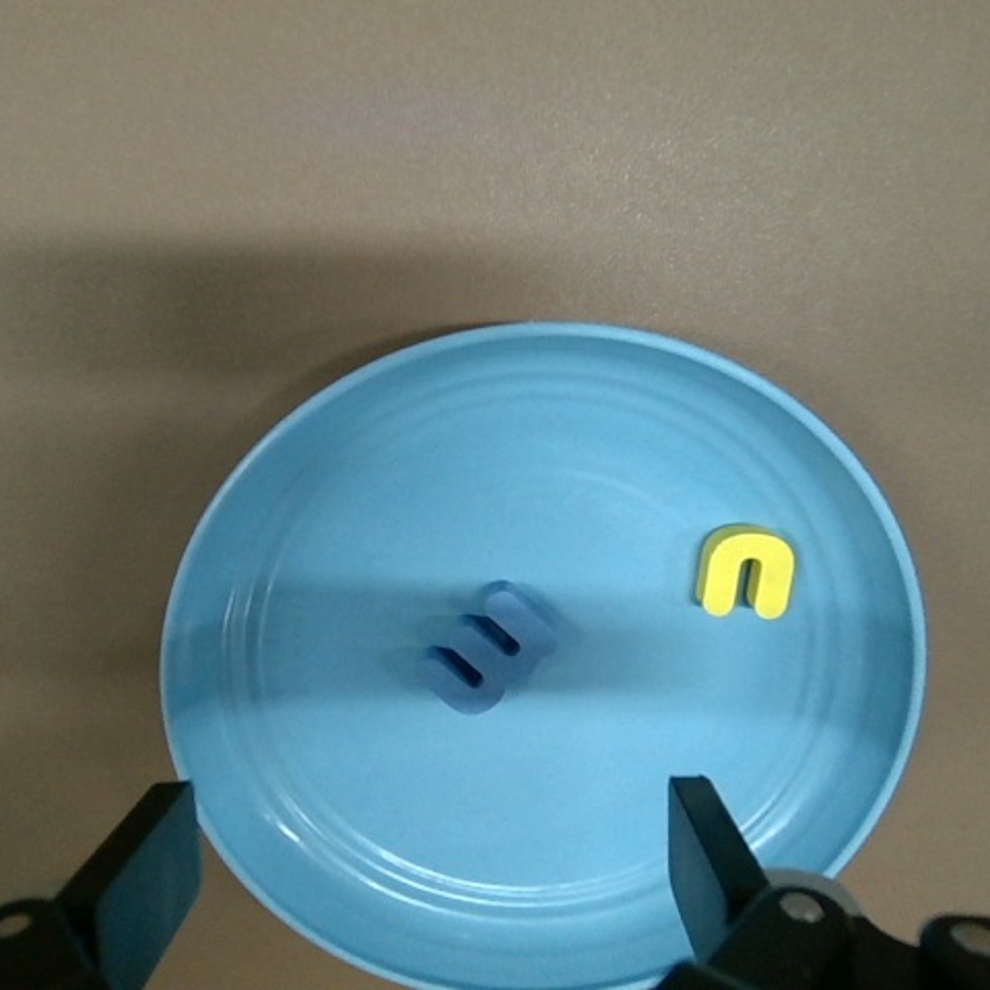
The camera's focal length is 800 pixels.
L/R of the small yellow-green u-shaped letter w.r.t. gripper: right
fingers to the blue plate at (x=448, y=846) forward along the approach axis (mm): 70
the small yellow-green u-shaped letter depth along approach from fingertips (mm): 50
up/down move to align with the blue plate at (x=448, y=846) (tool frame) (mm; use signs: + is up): -54
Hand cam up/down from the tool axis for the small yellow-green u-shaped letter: up
